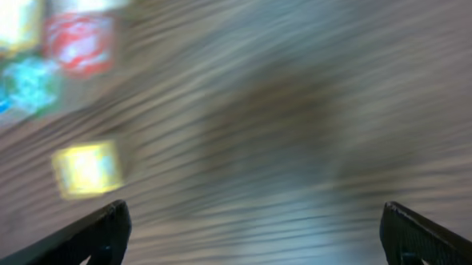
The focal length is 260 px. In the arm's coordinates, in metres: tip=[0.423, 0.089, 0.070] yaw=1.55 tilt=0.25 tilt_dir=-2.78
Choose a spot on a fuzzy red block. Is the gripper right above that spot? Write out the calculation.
Fuzzy red block: at (78, 42)
Spot straight below the gripper: (264, 150)
Offset right in the picture ≈ -0.098 m
Offset up in the picture ≈ 0.066 m
Picture right, in the arm's axes = (cos(yaw), sin(yaw)) = (cos(1.55), sin(1.55)) = (0.021, 1.000)
Picture up, in the arm's axes = (-sin(yaw), cos(yaw)) = (-1.000, 0.021)
Move = offset right * picture right + offset up * picture up = -0.098 * (0.021, 1.000) + 0.066 * (-1.000, 0.021) = (-0.068, -0.097) m
Target = tip + move = (0.423, 0.089) + (-0.068, -0.097) = (0.355, -0.008) m
Length of the move = sqrt((-0.068)^2 + (-0.097)^2) = 0.118 m
Lined up (within 0.02 m)? 0.118 >= 0.02, so no
